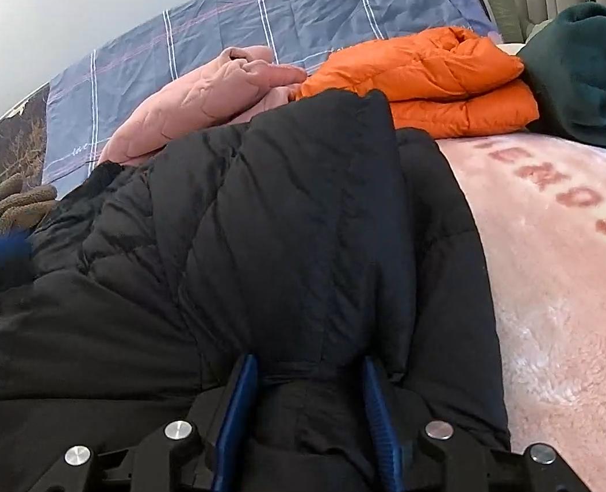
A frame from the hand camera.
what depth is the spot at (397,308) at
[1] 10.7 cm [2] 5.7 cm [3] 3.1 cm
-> [1]
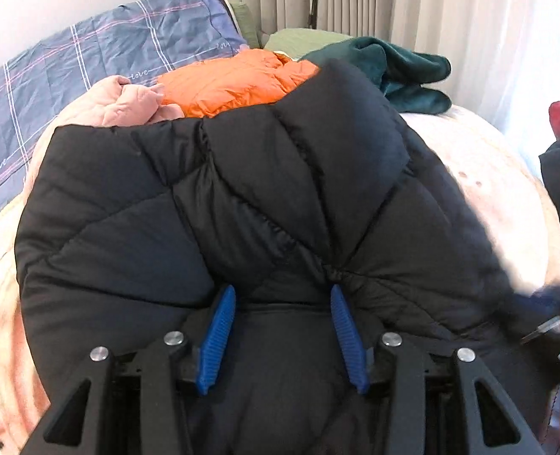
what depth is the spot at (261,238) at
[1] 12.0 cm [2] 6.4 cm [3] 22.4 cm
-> [1]
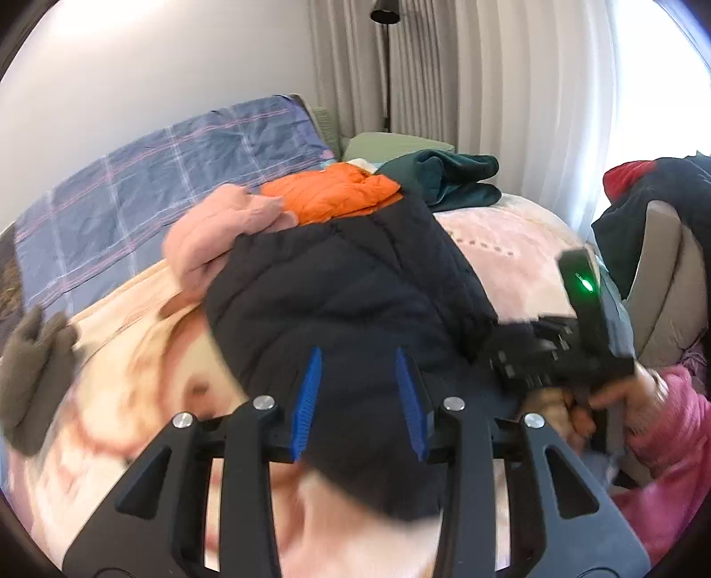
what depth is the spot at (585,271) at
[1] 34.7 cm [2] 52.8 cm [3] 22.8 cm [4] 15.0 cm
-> [4]
